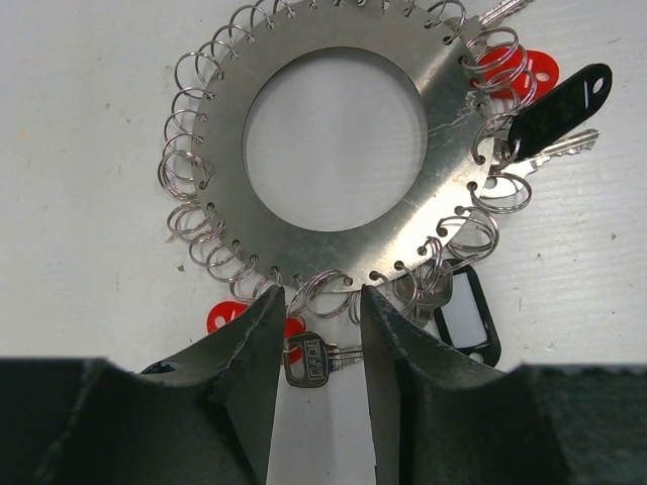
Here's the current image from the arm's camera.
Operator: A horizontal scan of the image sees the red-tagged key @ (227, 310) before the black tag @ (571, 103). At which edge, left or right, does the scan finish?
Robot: right
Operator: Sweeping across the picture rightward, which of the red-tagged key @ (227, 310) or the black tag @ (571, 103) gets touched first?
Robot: the red-tagged key
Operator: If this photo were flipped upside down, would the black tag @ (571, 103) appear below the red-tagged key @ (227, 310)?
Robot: yes
